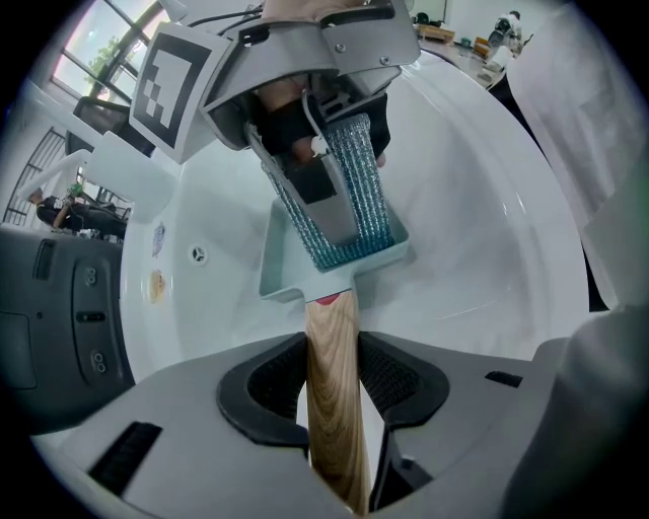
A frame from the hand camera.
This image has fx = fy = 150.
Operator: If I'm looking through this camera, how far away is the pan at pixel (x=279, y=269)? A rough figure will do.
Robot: Estimated at 0.20 m.
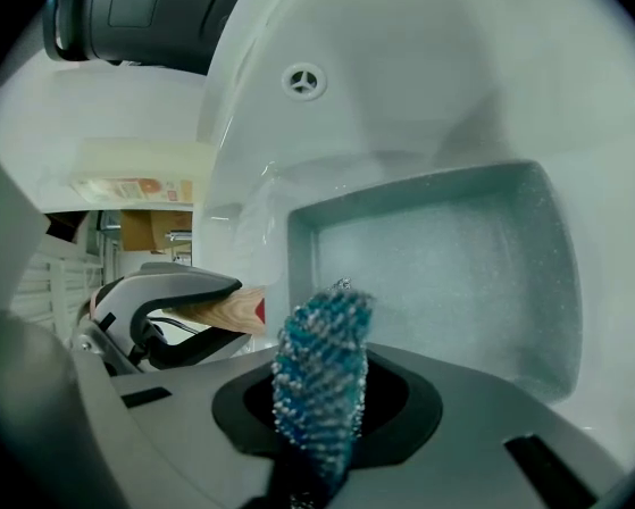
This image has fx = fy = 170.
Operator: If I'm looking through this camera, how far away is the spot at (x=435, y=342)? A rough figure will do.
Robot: Estimated at 0.10 m.
